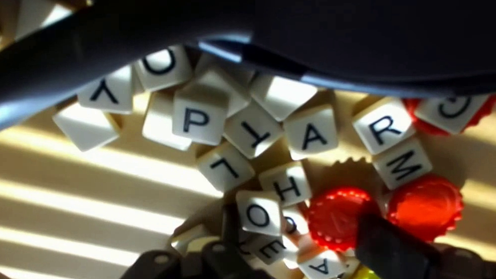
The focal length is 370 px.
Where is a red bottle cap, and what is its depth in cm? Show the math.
Pixel: (337, 208)
Opposite edges: (316, 243), (359, 188)
Size in pixels = √((359 − 316)² + (243 − 188)²) = 70 px
Physical size ≈ 3.2 cm
Distance from the camera = focal length × physical size ÷ size in pixels = 370 × 3.2 ÷ 70 = 16.9 cm
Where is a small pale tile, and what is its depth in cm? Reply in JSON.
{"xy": [383, 127], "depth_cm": 13.8}
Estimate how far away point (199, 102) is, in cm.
12.4
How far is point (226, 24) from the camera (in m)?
0.10
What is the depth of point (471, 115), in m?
0.13
